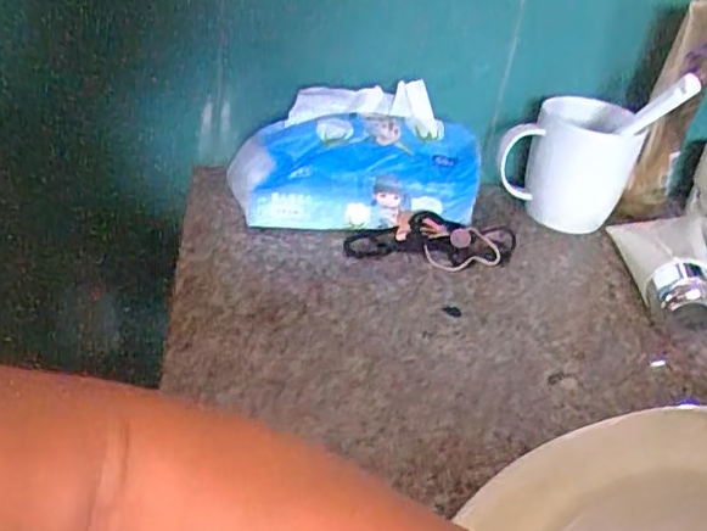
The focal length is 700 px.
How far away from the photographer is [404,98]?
0.55m

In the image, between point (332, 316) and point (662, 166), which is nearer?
point (332, 316)

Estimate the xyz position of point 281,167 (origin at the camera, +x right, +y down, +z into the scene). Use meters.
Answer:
(-0.055, -0.074, 0.534)

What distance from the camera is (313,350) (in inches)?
17.27

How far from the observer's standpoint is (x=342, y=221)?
0.55 metres

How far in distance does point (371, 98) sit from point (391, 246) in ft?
0.39

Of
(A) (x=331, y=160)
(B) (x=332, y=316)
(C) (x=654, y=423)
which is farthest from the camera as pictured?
(A) (x=331, y=160)

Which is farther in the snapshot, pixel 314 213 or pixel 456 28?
pixel 456 28

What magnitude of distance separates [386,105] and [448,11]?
14.8 centimetres

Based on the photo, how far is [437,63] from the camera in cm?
72.6

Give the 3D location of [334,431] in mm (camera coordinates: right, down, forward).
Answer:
(-11, 90, 381)

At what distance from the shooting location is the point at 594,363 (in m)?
0.46

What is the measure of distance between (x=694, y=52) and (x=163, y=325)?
44.8 centimetres

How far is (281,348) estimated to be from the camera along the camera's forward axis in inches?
17.28

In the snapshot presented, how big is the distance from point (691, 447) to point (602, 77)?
393 millimetres

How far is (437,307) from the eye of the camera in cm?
49.2

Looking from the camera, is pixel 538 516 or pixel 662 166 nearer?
pixel 538 516

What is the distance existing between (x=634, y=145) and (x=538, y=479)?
1.012 ft

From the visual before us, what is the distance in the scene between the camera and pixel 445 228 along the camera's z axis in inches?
22.15

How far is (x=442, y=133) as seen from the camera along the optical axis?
0.56 meters

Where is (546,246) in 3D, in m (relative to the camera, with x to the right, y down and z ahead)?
(0.159, -0.015, 0.577)

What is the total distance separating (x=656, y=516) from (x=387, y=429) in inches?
5.63

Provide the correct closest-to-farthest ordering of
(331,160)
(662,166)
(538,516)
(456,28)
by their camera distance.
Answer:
(538,516)
(331,160)
(662,166)
(456,28)
